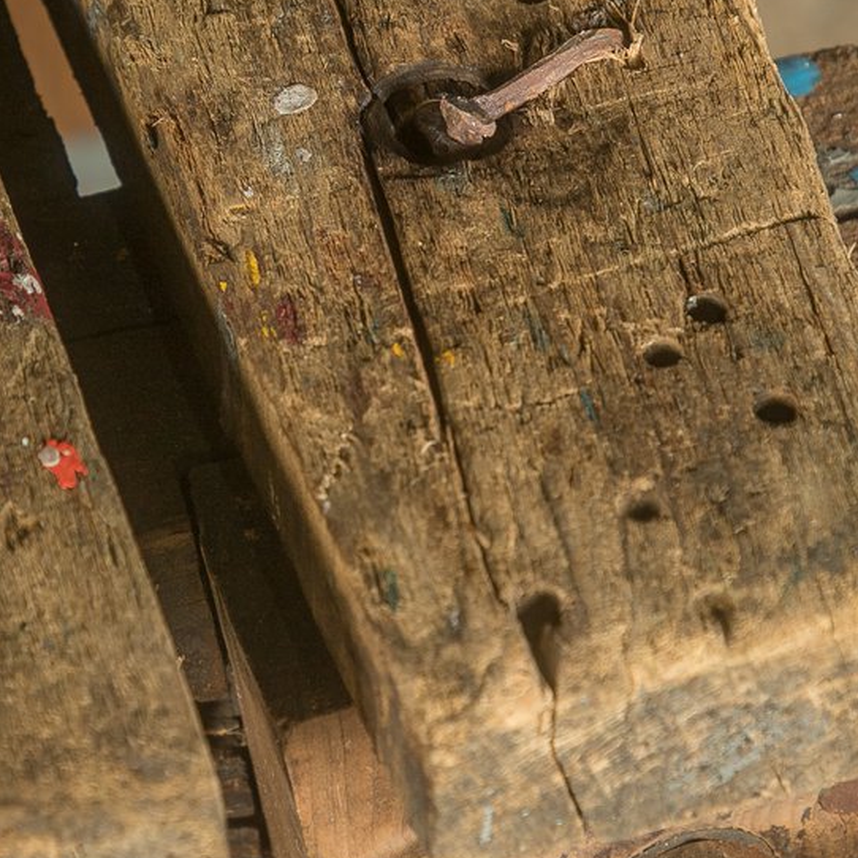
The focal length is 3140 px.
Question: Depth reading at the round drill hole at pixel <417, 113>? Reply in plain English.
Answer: Roughly 548 millimeters from the viewpoint.

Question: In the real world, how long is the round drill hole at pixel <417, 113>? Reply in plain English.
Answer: Around 26 millimeters, longest side.

